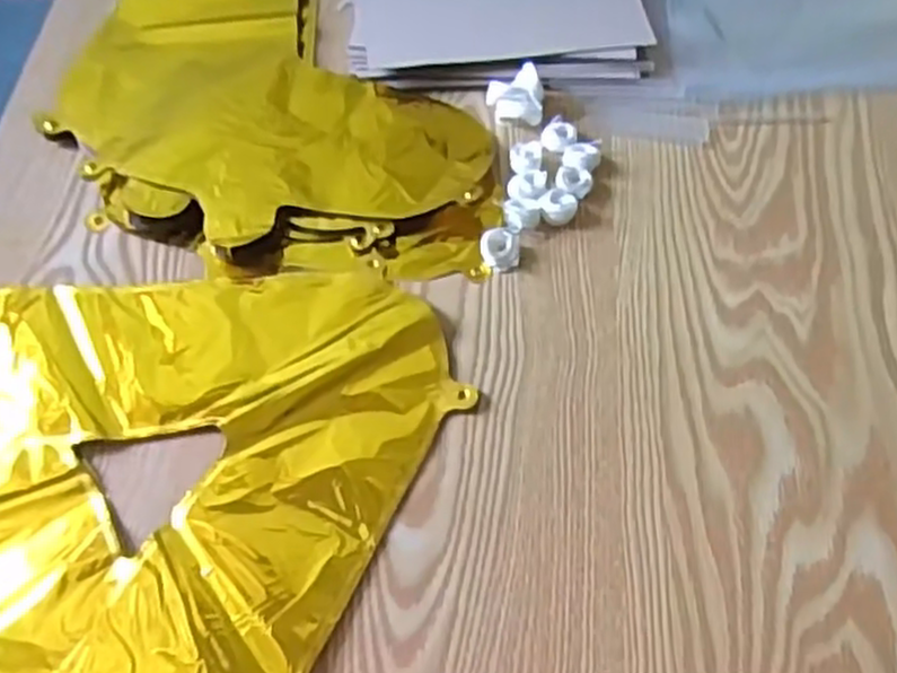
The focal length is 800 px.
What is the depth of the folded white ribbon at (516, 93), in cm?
51.3
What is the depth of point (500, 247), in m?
0.46
